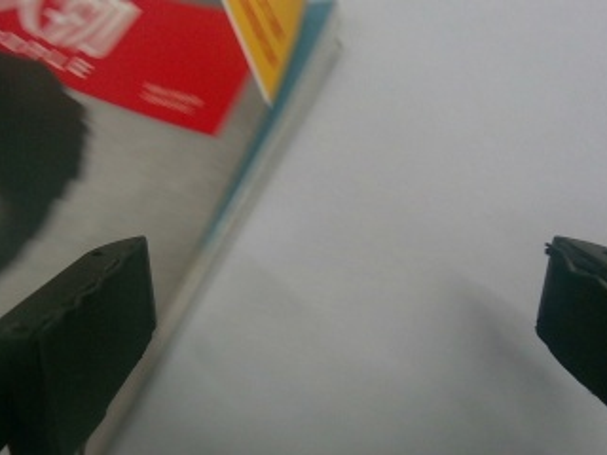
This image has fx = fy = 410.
| the cover at (97, 179) camera range (centimeters) | 13 |
| pixel (298, 127) z distance from camera (centimeters) | 14 |
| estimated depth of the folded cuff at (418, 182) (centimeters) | Folded cuff not visible |
| distance from camera to pixel (287, 90) (centimeters) | 14 |
